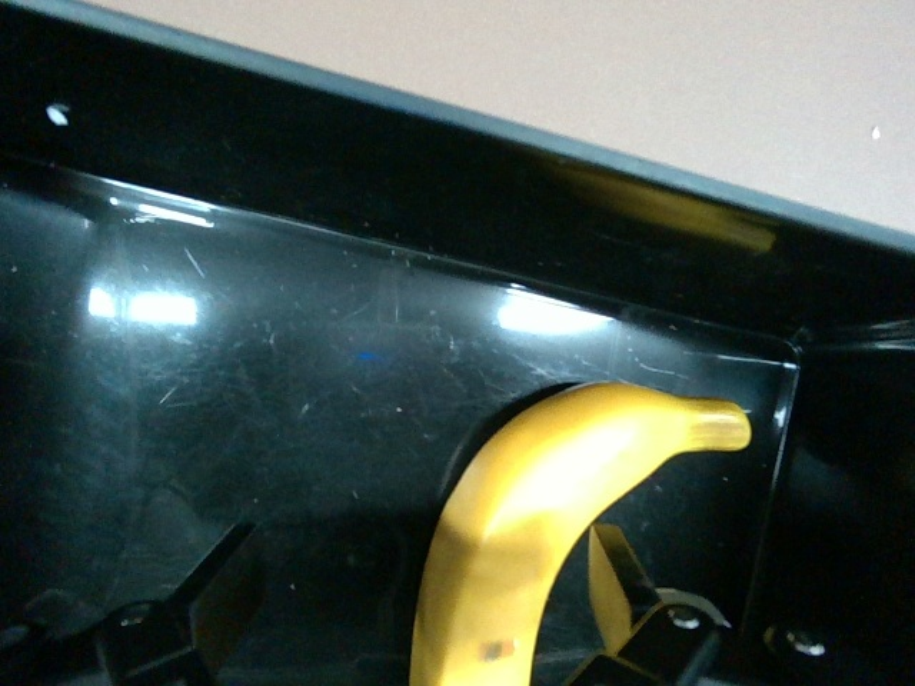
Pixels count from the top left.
[request] Quick sanity check: is the banana near [579, 449] closer than 3.2 inches to the end effector tips?
[reply] Yes
